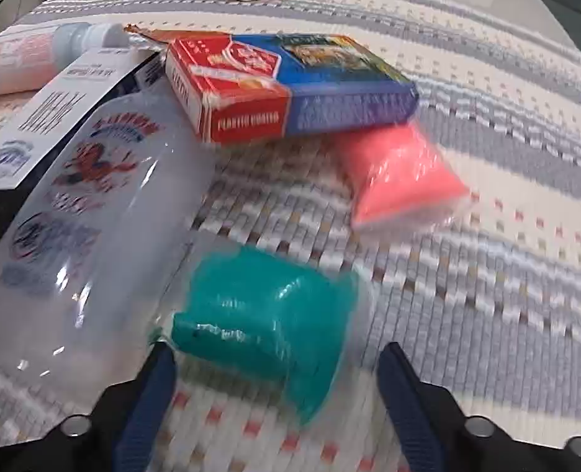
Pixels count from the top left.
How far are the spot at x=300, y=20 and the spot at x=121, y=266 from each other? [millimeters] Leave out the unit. 259
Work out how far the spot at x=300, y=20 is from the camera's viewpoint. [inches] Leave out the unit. 11
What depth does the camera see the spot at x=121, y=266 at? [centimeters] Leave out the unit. 10
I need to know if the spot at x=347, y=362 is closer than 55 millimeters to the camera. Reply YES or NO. NO
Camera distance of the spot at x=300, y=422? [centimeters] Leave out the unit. 11
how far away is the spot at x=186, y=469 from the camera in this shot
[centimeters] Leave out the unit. 10
